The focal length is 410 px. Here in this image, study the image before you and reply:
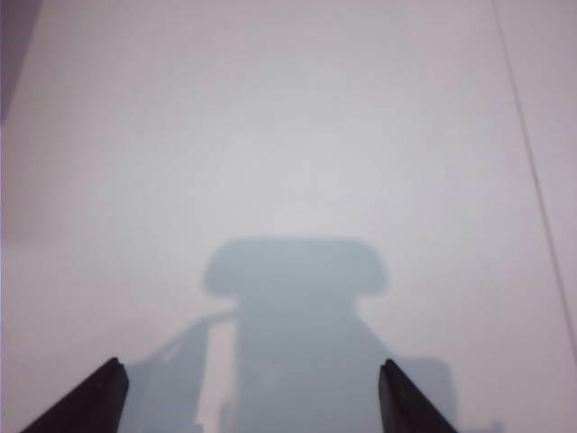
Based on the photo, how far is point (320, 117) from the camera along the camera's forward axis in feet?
0.776

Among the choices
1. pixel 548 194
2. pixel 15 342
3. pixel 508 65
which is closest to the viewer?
pixel 15 342

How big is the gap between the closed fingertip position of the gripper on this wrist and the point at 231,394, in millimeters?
96

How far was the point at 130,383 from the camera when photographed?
17.8 centimetres

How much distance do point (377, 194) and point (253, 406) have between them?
0.122 meters

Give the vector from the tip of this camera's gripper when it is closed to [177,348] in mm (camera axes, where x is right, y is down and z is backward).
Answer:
(-43, 23, -89)

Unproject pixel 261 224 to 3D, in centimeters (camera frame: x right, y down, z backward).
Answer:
(-1.7, 0.5, -21.0)

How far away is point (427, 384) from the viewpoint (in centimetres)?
19.1

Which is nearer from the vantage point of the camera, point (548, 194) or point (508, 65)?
point (548, 194)

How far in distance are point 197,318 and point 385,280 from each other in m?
0.093

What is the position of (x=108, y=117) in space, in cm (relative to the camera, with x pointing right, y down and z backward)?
(-10.0, -5.3, -22.2)

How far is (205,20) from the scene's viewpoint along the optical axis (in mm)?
252

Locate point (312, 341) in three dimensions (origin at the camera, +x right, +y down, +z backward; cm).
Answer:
(0.9, 5.9, -19.2)

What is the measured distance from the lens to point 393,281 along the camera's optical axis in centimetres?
20.7

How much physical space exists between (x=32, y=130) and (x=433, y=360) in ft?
0.763

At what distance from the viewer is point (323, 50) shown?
0.254 meters

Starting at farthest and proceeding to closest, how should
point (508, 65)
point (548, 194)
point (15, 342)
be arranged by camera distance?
point (508, 65) → point (548, 194) → point (15, 342)

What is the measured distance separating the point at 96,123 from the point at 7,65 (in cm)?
6.3

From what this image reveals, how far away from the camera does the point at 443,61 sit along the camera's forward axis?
26.1cm

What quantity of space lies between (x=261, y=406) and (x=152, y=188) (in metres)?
0.118

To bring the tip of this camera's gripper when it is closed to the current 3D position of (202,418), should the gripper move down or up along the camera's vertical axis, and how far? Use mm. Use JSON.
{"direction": "down", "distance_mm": 50}

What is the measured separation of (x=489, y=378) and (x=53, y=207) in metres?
0.225

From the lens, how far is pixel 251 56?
24.7cm

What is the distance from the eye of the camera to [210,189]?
0.702ft

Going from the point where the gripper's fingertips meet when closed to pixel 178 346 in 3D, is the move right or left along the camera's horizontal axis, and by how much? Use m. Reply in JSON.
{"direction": "left", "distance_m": 0.043}

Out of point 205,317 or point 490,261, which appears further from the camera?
point 490,261

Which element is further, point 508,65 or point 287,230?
point 508,65
